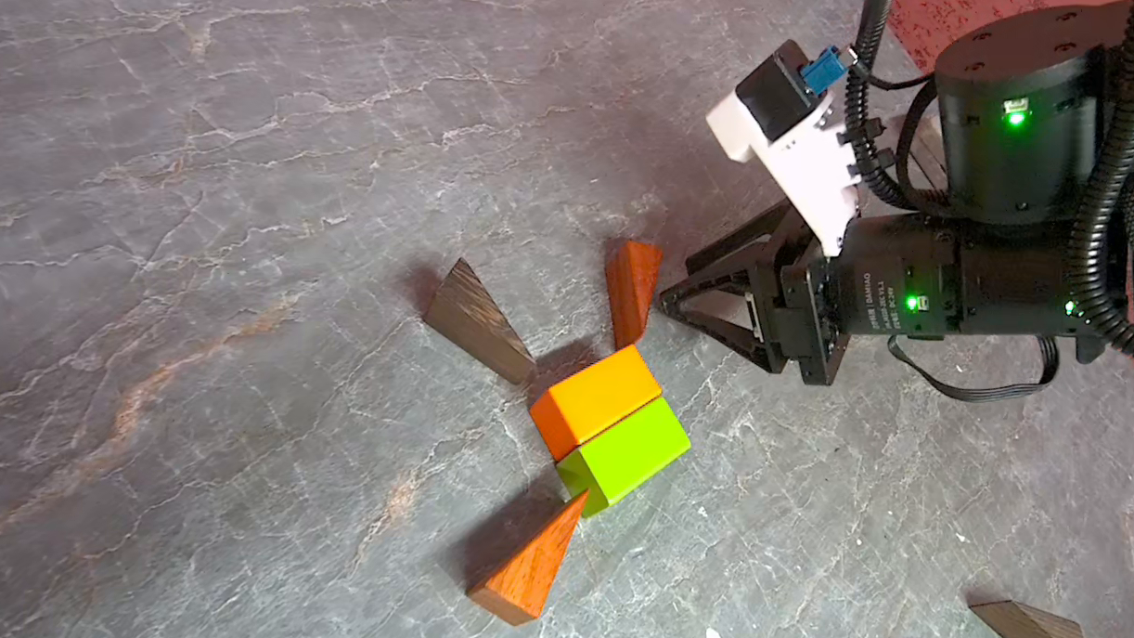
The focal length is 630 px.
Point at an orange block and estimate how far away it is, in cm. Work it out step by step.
Location: (615, 388)
Edge pixels: (541, 434), (646, 365)
Apparent span = √((646 - 541)² + (434 - 365)²) = 126 px
True span ≈ 6.5 cm
Depth = focal length · true span / apparent span = 630 · 6.5 / 126 = 32.5 cm
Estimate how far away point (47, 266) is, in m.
0.264
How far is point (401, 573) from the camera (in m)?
0.269
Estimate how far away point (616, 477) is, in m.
0.300
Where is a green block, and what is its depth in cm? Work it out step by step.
Location: (633, 450)
Edge pixels: (570, 493), (678, 421)
Apparent span = √((678 - 570)² + (493 - 421)²) = 130 px
True span ≈ 6.6 cm
Depth = focal length · true span / apparent span = 630 · 6.6 / 130 = 32.0 cm
